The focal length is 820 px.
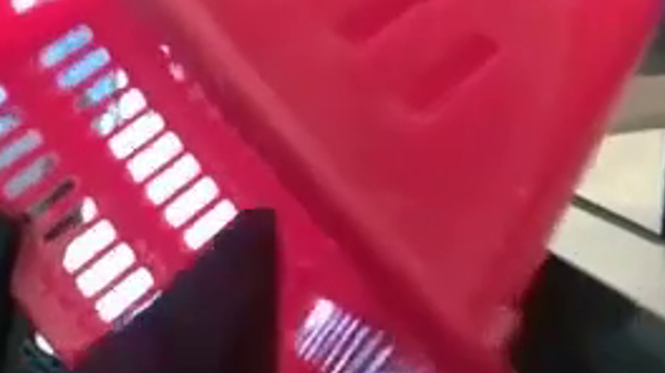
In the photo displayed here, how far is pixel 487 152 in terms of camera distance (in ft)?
0.28

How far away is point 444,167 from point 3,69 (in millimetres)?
158

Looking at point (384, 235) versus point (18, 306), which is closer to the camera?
point (384, 235)

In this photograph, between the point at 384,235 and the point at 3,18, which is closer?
the point at 384,235

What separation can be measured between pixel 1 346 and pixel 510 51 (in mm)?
146

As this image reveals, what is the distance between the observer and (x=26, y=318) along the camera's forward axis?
0.20 meters

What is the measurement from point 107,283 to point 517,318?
0.444 feet

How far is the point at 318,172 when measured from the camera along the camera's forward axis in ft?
0.25

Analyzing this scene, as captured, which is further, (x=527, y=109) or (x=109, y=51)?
(x=109, y=51)

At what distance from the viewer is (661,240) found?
45.2 cm

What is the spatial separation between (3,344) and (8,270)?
17 millimetres

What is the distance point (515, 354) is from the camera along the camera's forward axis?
0.266 feet

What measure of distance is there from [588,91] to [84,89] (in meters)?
0.14

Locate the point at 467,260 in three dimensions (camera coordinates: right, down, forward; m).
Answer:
(0.013, 0.007, 0.079)

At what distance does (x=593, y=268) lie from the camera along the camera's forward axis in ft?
1.58

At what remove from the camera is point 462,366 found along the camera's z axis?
0.08m

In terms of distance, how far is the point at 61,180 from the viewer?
0.651ft

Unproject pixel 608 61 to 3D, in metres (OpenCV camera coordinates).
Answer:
(0.033, -0.015, 0.098)

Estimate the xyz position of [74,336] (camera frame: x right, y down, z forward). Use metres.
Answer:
(-0.060, 0.035, 0.191)

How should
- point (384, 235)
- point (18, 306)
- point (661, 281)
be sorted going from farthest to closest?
point (661, 281)
point (18, 306)
point (384, 235)

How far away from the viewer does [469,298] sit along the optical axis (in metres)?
0.08

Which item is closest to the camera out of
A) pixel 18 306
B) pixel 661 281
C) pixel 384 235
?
pixel 384 235
